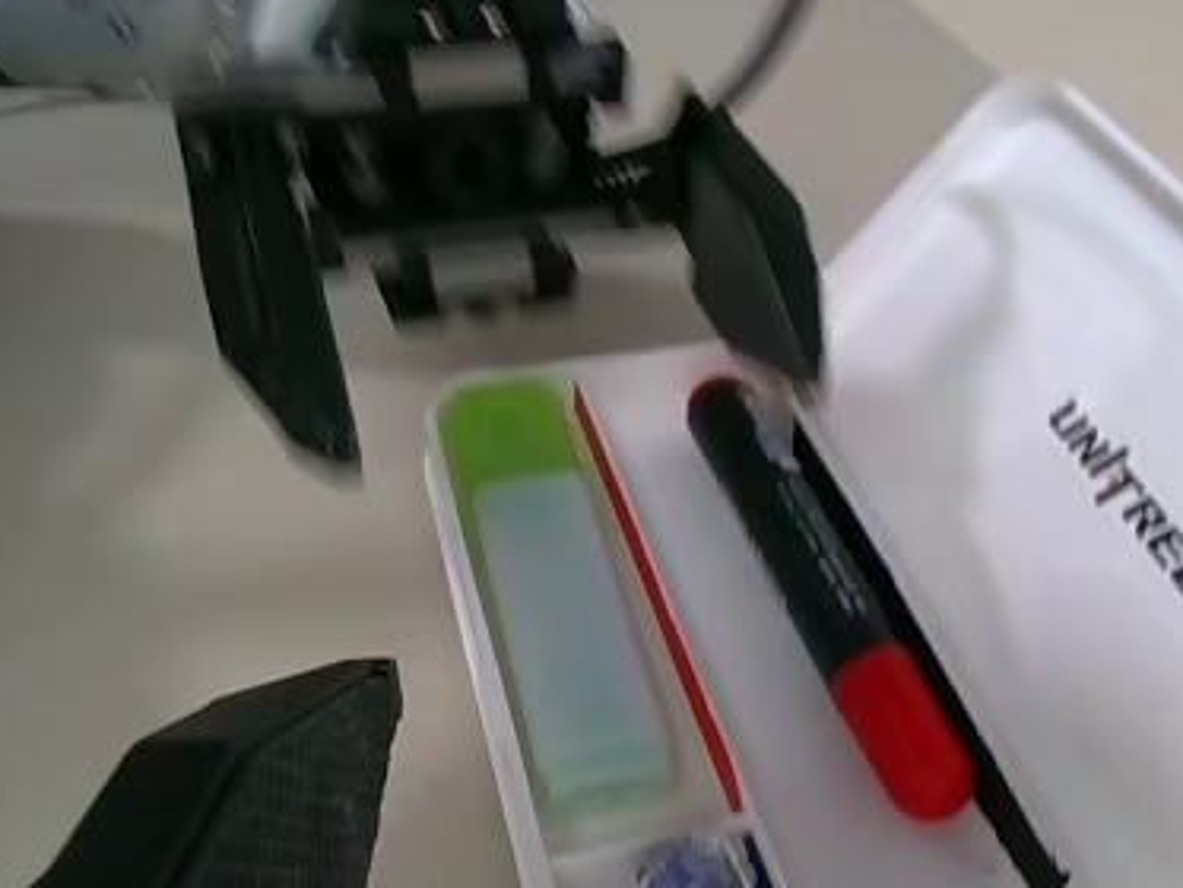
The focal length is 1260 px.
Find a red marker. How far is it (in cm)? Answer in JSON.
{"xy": [886, 702], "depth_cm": 22.5}
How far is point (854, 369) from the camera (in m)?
0.28
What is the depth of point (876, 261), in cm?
28.4
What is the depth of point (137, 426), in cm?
30.6
